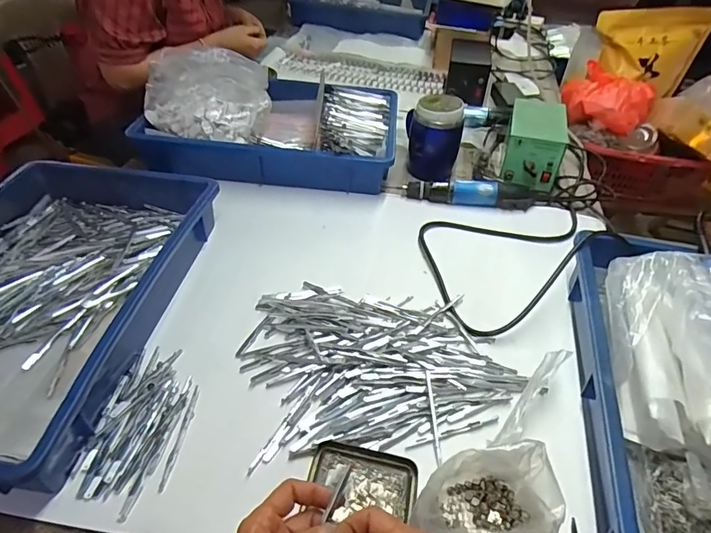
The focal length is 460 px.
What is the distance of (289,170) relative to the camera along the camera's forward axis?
760mm

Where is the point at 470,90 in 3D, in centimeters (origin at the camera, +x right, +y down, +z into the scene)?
(27.2, -41.7, 107.8)

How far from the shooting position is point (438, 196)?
76.6 centimetres

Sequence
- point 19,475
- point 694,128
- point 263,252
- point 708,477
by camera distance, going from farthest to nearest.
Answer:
point 694,128 → point 263,252 → point 708,477 → point 19,475

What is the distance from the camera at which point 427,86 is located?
1.170 m

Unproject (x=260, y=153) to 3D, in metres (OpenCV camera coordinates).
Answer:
(-0.155, -0.185, 0.747)

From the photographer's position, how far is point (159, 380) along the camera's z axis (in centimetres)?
48.5

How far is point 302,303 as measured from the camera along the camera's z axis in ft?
1.897

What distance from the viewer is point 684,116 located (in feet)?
2.918

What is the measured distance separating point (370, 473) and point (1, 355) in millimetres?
434

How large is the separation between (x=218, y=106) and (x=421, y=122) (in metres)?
0.346

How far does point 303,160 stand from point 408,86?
21.60 inches

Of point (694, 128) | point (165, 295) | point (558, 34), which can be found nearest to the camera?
point (165, 295)

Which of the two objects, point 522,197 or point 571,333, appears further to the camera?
point 522,197

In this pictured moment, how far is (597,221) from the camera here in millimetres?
758

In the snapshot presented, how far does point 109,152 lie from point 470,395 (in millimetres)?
1082

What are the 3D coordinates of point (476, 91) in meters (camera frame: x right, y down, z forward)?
(0.286, -0.415, 1.076)

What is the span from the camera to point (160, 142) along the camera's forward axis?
0.746m

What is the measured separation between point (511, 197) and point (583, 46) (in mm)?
670

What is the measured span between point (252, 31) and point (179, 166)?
522 mm

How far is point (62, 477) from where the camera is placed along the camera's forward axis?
417mm

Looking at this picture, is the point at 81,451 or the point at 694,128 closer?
the point at 81,451

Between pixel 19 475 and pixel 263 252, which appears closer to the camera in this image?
pixel 19 475
